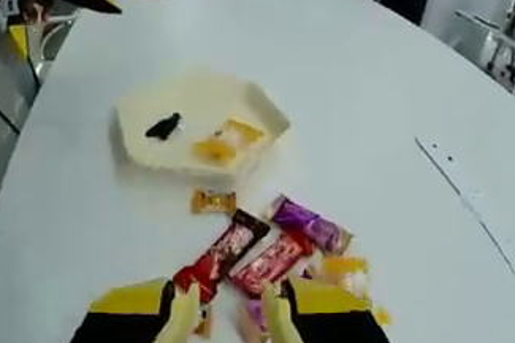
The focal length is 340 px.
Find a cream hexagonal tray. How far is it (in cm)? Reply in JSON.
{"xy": [206, 99], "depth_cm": 48.5}
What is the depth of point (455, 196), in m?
0.382
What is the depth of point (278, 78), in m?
0.578
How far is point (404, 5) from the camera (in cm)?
244.3
